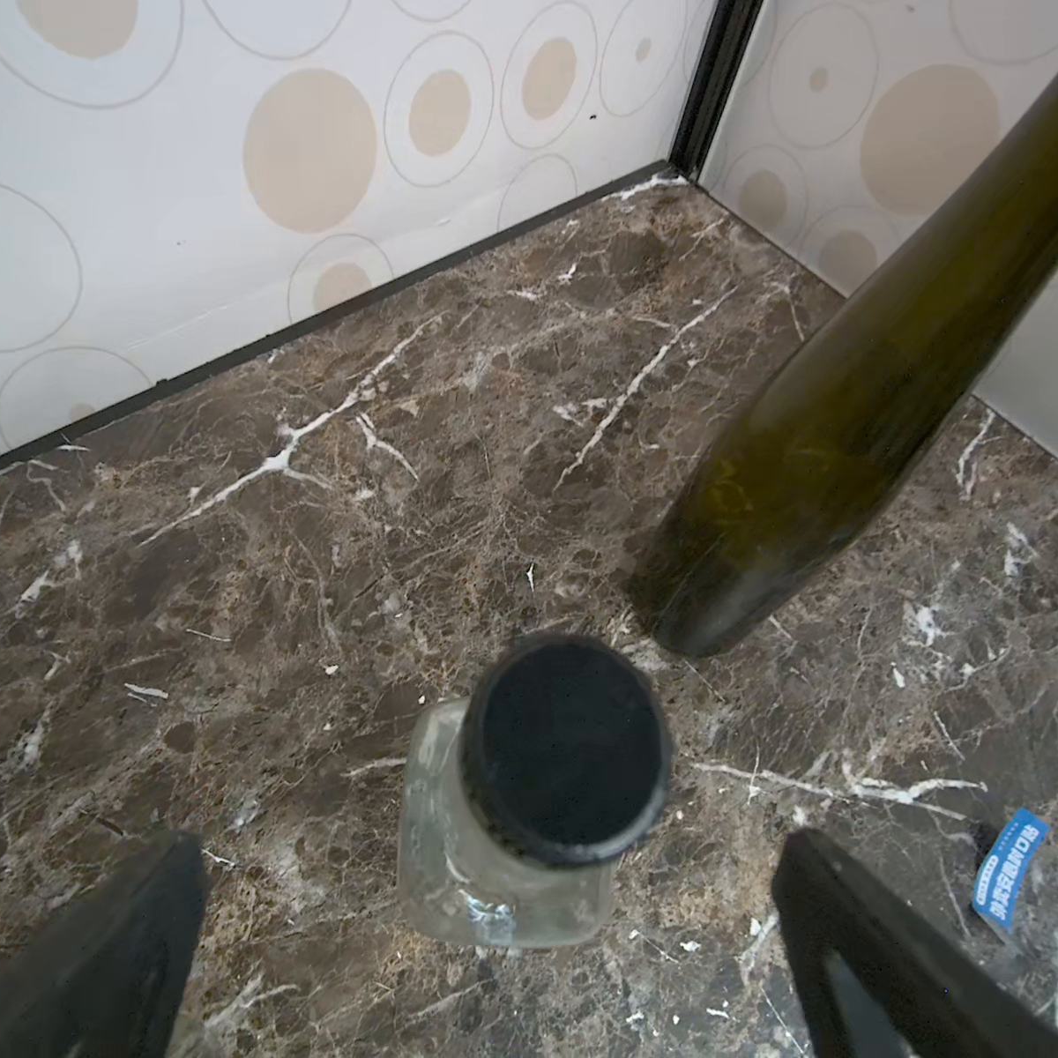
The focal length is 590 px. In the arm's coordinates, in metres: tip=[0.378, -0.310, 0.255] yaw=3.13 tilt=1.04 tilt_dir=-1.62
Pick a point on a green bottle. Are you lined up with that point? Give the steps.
Green bottle: pixel (840, 413)
Spot straight below the gripper: (488, 861)
Offset right in the image ≈ 0.129 m
Offset up in the image ≈ 0.135 m
Image right, in the arm's axes = (cos(yaw), sin(yaw)) = (cos(3.13), sin(3.13)) = (-1.000, 0.012)
Image up, in the arm's axes = (-sin(yaw), cos(yaw)) = (-0.012, -1.000)
Move = offset right × image right + offset up × image up = 0.129 × (-1.000, 0.012) + 0.135 × (-0.012, -1.000) = (-0.131, -0.133) m
New position = tip + move = (0.378, -0.310) + (-0.131, -0.133) = (0.247, -0.443) m
Distance to move = √((-0.131)² + (-0.133)²) = 0.187 m
Lined up (within 0.02 m)? 0.187 ≥ 0.02, so no
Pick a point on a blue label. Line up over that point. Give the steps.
Blue label: pixel (1010, 869)
Spot straight below the gripper: (488, 861)
Offset right in the image ≈ 0.301 m
Offset up in the image ≈ 0.014 m
Image right, in the arm's axes = (cos(yaw), sin(yaw)) = (cos(3.13), sin(3.13)) = (-1.000, 0.012)
Image up, in the arm's axes = (-sin(yaw), cos(yaw)) = (-0.012, -1.000)
Move = offset right × image right + offset up × image up = 0.301 × (-1.000, 0.012) + 0.014 × (-0.012, -1.000) = (-0.301, -0.010) m
New position = tip + move = (0.378, -0.310) + (-0.301, -0.010) = (0.077, -0.320) m
Distance to move = √((-0.301)² + (-0.010)²) = 0.301 m
Already lined up (within 0.02 m)? 0.301 ≥ 0.02, so no
